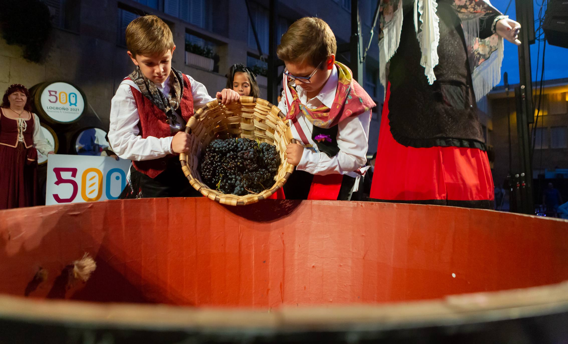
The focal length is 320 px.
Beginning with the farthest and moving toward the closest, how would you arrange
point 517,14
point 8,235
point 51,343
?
point 517,14 > point 8,235 > point 51,343

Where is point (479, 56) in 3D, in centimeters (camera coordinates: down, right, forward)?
(-45, 76, 124)

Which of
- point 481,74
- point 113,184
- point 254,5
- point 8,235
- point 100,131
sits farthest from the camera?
point 254,5

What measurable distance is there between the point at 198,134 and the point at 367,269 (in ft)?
2.03

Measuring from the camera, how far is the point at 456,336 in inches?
8.1

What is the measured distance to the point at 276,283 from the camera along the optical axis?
88cm

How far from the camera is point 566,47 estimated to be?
2293mm

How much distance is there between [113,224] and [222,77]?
5.55m

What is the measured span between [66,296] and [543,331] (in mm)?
753

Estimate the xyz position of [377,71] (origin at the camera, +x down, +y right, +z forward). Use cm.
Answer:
(-324, 302, 1028)

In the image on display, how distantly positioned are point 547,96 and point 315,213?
36.8 feet

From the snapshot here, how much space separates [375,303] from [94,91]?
4.57 meters

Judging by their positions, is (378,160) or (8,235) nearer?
(8,235)

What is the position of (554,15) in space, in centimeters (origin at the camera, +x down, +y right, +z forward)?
(-104, 180, 212)

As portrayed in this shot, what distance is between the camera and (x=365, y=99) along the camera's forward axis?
3.29 ft

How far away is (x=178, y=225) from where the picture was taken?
33.5 inches

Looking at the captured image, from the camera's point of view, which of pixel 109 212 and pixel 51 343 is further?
pixel 109 212

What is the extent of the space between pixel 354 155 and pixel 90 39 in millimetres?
4563

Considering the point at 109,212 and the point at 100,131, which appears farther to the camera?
the point at 100,131

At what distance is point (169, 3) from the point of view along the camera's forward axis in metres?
5.36

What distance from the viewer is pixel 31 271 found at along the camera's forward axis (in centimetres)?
58

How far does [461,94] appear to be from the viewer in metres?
1.14

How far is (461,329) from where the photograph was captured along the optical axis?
20 cm
